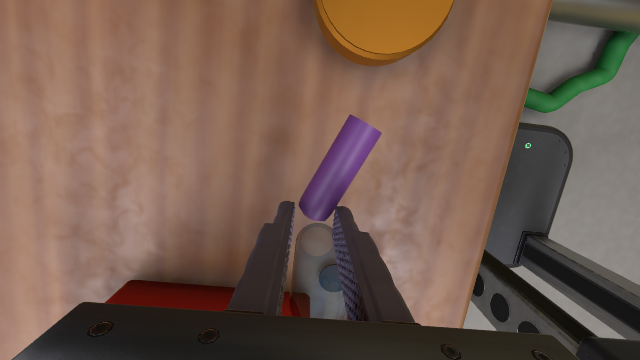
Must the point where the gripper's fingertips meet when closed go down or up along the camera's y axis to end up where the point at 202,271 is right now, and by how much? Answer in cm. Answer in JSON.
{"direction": "down", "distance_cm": 10.1}

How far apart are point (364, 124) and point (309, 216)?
7.3 cm

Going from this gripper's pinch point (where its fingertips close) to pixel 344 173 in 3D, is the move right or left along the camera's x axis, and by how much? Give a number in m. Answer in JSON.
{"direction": "right", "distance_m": 0.021}

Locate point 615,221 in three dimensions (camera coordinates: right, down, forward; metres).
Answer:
(1.461, 0.205, 1.349)

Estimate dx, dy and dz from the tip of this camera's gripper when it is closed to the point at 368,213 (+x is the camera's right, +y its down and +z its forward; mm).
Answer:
(71, 17, 170)

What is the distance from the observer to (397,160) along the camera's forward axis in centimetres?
36.0

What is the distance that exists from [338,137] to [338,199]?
4.3cm

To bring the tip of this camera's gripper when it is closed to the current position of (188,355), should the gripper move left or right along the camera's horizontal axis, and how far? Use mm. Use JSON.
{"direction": "left", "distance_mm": 23}

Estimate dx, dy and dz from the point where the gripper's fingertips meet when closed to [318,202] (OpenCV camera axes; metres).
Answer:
(0.004, -0.014, -0.018)

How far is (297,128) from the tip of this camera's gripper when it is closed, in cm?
17.0

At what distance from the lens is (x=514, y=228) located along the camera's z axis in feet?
3.411

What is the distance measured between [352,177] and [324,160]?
2.3 cm

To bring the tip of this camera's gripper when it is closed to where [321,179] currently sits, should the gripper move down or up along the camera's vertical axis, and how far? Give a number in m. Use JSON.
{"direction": "up", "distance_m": 0.030}

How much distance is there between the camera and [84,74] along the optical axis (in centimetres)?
32.2

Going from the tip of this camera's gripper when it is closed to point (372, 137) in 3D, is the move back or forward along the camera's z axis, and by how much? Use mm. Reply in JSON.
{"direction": "back", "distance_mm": 26}

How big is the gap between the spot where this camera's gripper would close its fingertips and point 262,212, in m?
0.180

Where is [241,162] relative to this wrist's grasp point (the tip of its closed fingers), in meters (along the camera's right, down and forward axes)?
(-0.097, -0.052, 0.147)

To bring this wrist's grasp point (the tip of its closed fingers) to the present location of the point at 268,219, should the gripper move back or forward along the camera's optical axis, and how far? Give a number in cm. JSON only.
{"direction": "forward", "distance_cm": 16.6}

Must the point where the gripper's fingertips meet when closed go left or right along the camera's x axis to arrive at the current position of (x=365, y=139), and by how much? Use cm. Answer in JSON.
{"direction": "right", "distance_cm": 3.4}

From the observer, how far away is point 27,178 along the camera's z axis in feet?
1.142
